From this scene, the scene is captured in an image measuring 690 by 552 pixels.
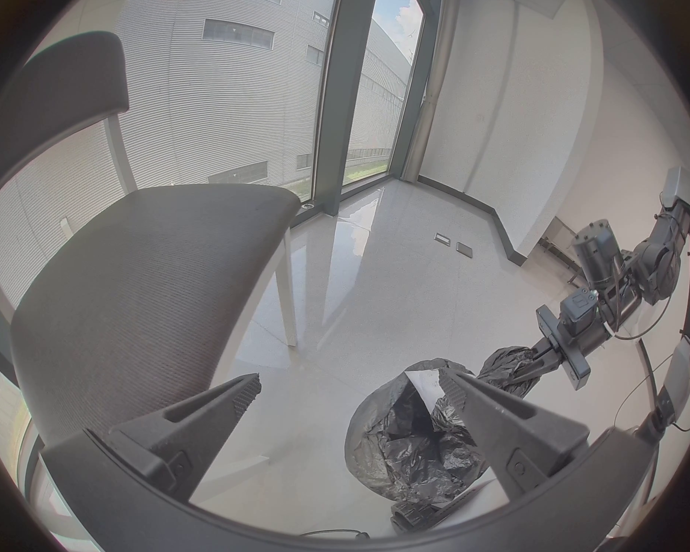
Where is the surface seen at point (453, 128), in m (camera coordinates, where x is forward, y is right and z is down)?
(1.749, 1.288, -1.756)

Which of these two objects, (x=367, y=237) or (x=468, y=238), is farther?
(x=468, y=238)

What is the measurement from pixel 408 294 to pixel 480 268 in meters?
0.648

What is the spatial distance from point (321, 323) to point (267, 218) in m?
0.478

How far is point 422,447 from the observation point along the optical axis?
0.730 feet

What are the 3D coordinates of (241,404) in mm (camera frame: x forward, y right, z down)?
(73, -49, 61)

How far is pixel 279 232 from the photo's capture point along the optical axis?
0.194 metres

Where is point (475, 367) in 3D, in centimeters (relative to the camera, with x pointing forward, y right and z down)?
(56.9, 47.2, 32.6)

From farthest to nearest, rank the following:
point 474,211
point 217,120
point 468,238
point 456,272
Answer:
point 474,211
point 468,238
point 456,272
point 217,120

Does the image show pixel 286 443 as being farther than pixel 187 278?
Yes

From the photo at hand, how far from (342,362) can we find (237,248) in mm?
481

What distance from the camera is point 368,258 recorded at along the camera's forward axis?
2.982 ft

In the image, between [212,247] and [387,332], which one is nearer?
[212,247]

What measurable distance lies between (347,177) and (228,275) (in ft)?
4.822

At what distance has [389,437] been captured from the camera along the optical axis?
0.725ft

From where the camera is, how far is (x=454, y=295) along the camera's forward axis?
0.820m

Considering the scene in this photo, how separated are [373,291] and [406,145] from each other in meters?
2.018

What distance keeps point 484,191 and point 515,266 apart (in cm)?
132.7

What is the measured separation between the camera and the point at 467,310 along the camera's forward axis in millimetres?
765

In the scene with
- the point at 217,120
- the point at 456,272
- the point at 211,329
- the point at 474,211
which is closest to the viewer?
the point at 211,329

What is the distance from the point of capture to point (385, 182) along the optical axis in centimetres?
193.5

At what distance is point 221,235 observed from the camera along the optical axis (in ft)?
0.495

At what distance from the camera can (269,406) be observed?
0.407 metres
